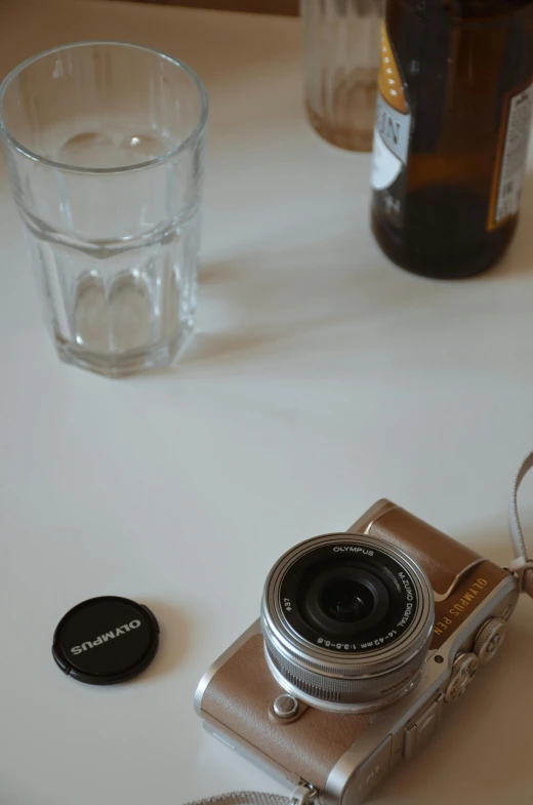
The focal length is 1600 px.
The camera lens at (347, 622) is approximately 60 millimeters in width.
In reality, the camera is 104 millimeters wide.
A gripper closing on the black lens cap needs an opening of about 40 millimeters.
